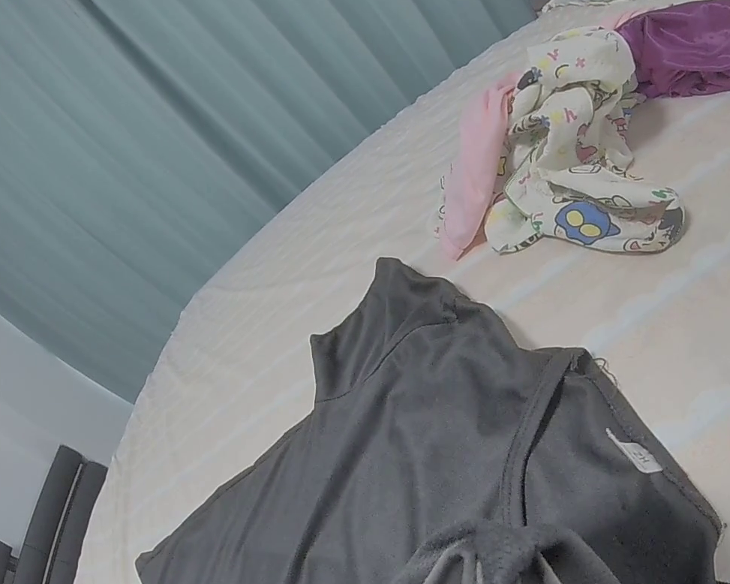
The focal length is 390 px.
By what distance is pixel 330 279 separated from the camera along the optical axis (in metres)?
0.56

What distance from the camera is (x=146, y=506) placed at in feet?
1.84

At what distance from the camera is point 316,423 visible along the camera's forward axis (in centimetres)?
34.1

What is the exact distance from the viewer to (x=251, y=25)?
4.233ft

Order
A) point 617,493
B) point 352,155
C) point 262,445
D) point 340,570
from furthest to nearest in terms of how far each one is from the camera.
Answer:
point 352,155, point 262,445, point 340,570, point 617,493

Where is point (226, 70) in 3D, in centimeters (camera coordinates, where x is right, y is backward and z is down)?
(-54.5, -138.2, -80.8)

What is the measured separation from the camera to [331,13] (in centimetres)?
126.4

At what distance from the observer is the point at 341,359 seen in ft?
1.25

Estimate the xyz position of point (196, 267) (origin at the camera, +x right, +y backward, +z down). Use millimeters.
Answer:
(-798, -1855, -123)

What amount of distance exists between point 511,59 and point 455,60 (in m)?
0.66

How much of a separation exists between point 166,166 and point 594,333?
1777 mm

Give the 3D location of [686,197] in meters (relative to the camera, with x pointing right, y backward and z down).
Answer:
(0.222, -0.213, -0.076)

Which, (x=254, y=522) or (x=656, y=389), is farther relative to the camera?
(x=254, y=522)

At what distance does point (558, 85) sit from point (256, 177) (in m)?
1.50

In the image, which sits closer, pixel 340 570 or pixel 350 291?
pixel 340 570

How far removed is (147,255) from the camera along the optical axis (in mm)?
1822

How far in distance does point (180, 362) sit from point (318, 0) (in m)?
1.23

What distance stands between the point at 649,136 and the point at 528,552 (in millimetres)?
373

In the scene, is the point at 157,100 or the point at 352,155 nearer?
the point at 352,155

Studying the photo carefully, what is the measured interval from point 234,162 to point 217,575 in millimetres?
1530

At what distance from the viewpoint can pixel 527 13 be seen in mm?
1240

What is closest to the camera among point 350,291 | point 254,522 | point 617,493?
point 617,493

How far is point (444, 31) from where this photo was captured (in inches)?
50.33
